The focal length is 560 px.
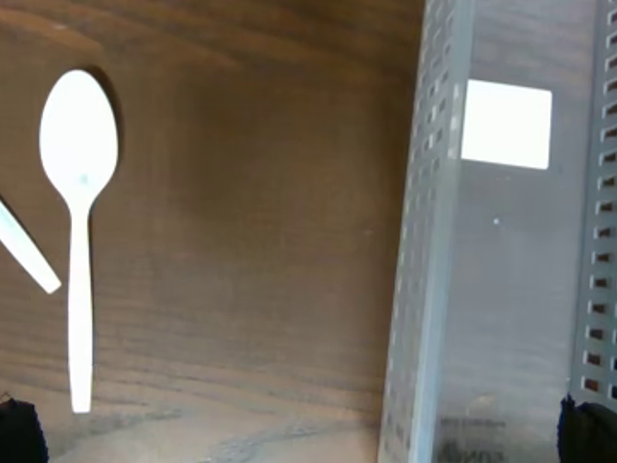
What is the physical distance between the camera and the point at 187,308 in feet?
0.933

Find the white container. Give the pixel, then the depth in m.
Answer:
(564,236), 0.314 m

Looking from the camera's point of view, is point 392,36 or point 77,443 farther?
point 392,36

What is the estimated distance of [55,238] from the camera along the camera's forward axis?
0.277m

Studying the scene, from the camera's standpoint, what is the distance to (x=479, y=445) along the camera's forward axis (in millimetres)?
300

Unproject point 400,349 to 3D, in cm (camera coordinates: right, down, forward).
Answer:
(4.5, 5.8, 27.6)

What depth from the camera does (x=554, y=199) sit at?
31.5 cm

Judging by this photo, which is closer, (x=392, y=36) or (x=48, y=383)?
(x=48, y=383)

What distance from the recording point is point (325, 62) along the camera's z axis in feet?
0.995

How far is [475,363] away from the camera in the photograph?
30.3cm

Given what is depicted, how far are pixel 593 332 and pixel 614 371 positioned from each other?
27mm

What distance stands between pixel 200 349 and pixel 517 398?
173 millimetres

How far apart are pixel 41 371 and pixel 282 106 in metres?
0.183

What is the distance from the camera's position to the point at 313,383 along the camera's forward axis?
29.1cm

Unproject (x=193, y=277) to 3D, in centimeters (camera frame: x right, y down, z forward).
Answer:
(-5.9, 2.4, 28.6)

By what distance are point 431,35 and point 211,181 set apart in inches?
5.40

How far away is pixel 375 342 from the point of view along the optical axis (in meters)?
0.297
